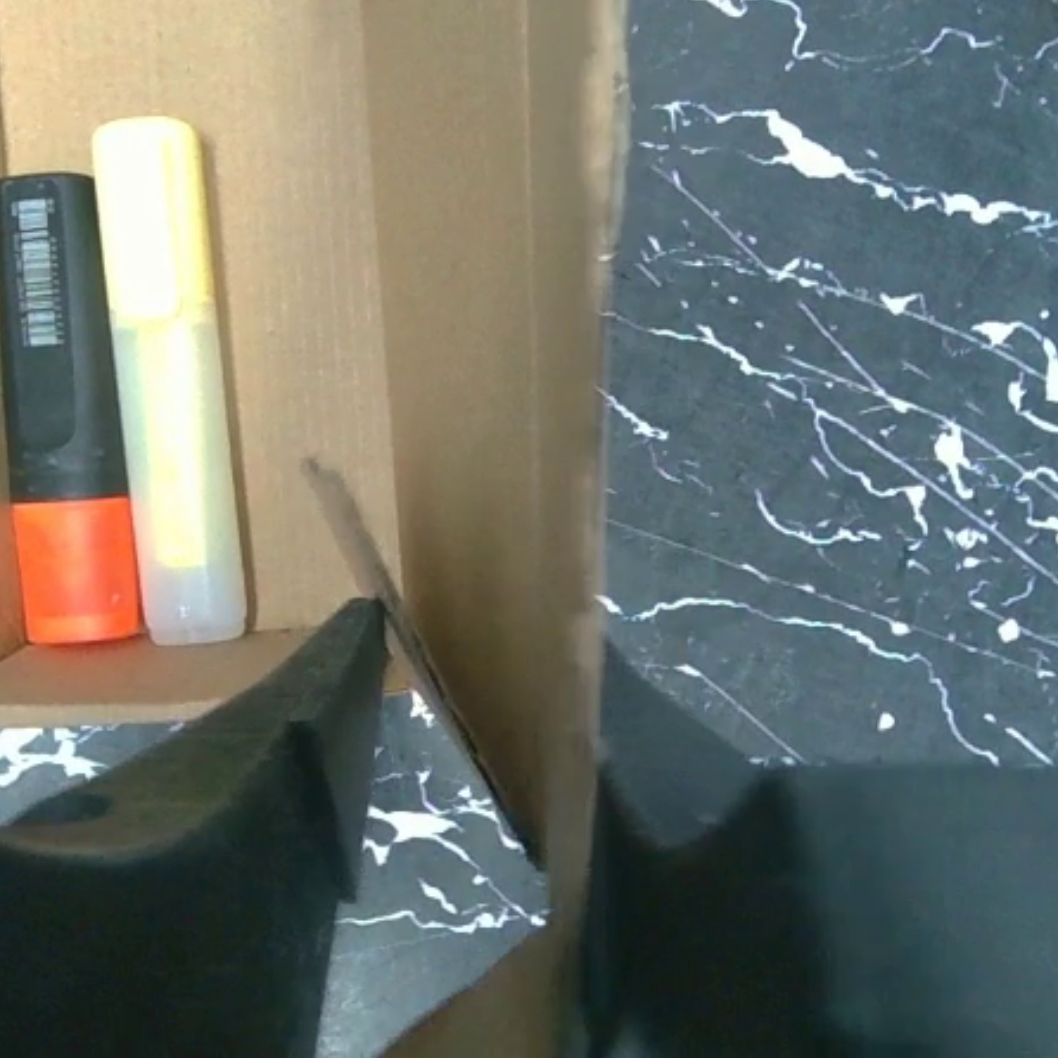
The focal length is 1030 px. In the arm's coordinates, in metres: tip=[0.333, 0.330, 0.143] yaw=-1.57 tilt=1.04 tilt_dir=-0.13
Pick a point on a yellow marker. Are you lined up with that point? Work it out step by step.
Yellow marker: at (155, 240)
Spot straight below the gripper: (368, 637)
Offset right in the image ~ -0.053 m
Offset up in the image ~ 0.085 m
Image right, in the arm's axes = (cos(yaw), sin(yaw)) = (cos(-1.57), sin(-1.57)) = (0.001, -1.000)
Image up, in the arm's axes = (-sin(yaw), cos(yaw)) = (1.000, 0.001)
Move = offset right * image right + offset up * image up = -0.053 * (0.001, -1.000) + 0.085 * (1.000, 0.001) = (0.085, 0.053) m
Goal = tip + move = (0.333, 0.330) + (0.085, 0.053) = (0.418, 0.383) m
Length of the move = sqrt(0.085**2 + 0.053**2) = 0.100 m
Lined up (within 0.02 m)? 0.100 >= 0.02, so no
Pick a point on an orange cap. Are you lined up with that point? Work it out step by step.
Orange cap: at (77, 553)
Spot straight below the gripper: (368, 637)
Offset right in the image ~ -0.067 m
Offset up in the image ~ 0.018 m
Image right, in the arm's axes = (cos(yaw), sin(yaw)) = (cos(-1.57), sin(-1.57)) = (0.001, -1.000)
Image up, in the arm's axes = (-sin(yaw), cos(yaw)) = (1.000, 0.001)
Move = offset right * image right + offset up * image up = -0.067 * (0.001, -1.000) + 0.018 * (1.000, 0.001) = (0.018, 0.067) m
Goal = tip + move = (0.333, 0.330) + (0.018, 0.067) = (0.351, 0.397) m
Length of the move = sqrt(0.018**2 + 0.067**2) = 0.069 m
Lined up (within 0.02 m)? 0.069 >= 0.02, so no
